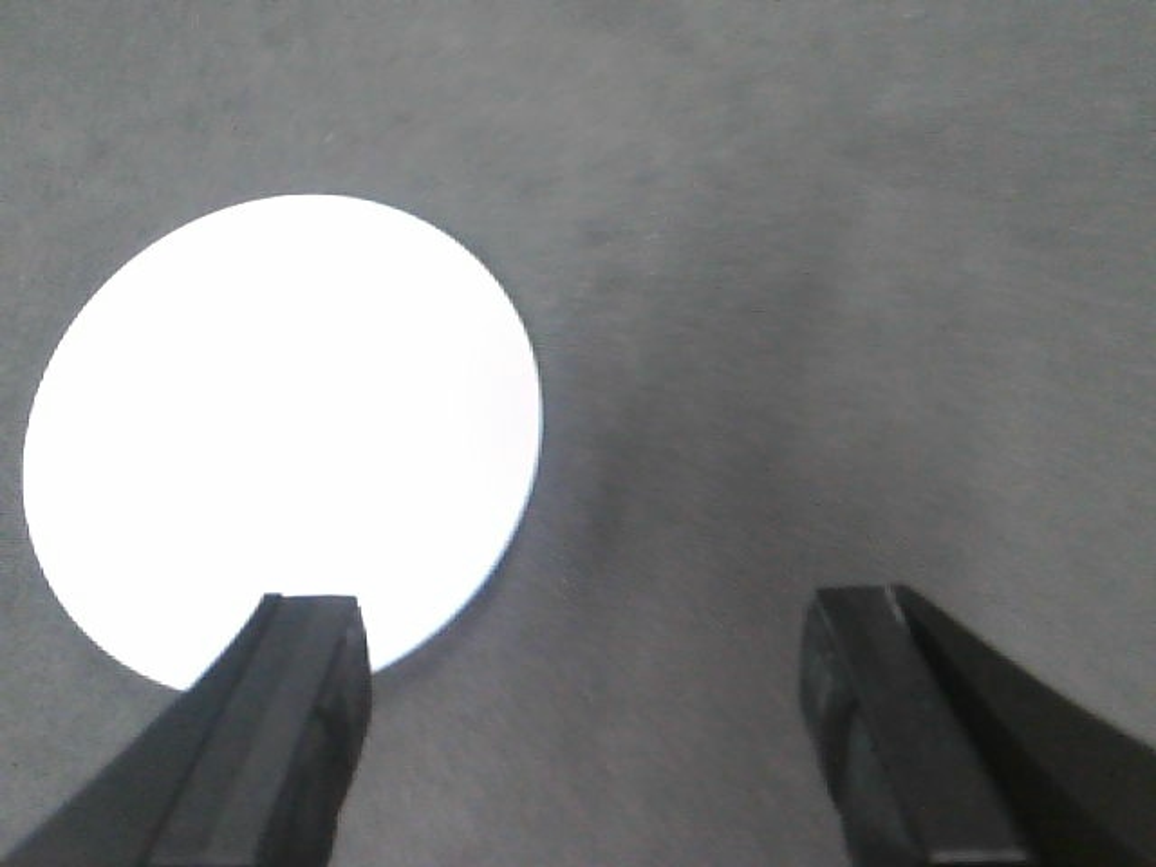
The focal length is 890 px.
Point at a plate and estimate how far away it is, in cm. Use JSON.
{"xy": [280, 436], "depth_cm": 33.3}
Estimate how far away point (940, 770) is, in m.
0.081
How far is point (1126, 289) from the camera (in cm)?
34.4
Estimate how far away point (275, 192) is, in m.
0.374
